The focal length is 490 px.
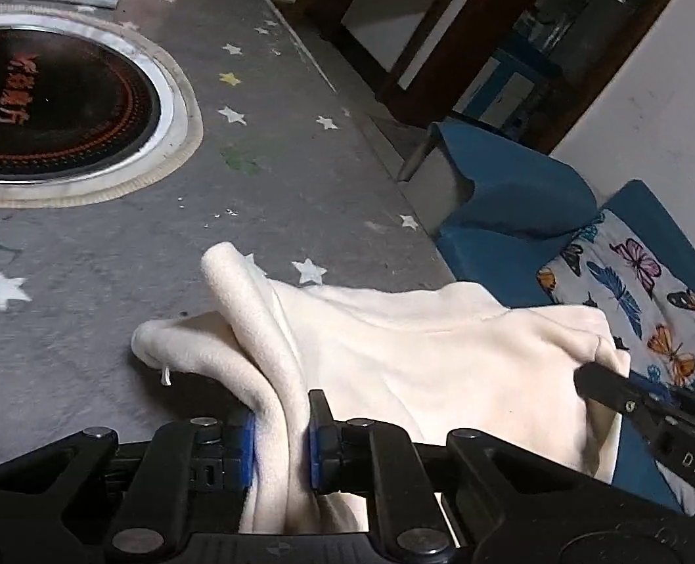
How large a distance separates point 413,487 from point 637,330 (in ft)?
4.607

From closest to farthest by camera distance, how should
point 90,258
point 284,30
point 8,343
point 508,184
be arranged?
point 8,343 < point 90,258 < point 284,30 < point 508,184

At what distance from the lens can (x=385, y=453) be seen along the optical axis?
0.091m

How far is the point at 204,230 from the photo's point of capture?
0.973 ft

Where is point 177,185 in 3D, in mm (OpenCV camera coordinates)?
(-113, -66, 311)

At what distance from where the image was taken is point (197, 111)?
0.381 metres

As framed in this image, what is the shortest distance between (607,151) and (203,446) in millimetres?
1910

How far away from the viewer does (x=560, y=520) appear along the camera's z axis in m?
0.064

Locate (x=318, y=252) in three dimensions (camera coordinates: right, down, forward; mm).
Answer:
(-20, -21, 341)

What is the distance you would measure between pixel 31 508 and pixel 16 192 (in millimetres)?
247

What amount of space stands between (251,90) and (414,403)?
36.9 centimetres

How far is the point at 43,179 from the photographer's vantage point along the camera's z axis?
0.835 ft

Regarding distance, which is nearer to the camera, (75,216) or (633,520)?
(633,520)

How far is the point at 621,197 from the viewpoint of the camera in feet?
4.836

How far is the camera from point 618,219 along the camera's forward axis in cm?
144.2

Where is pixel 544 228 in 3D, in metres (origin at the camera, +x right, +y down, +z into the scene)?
(0.591, -0.158, 1.374)

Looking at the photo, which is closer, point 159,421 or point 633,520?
point 633,520

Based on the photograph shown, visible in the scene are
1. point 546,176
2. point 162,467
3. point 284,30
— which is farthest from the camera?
point 546,176

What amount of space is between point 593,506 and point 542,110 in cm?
358.1

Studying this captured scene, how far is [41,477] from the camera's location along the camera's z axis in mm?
72

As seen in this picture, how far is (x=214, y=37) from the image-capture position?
503mm

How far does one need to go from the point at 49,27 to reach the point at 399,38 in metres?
2.417

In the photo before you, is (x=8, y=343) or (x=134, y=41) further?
(x=134, y=41)
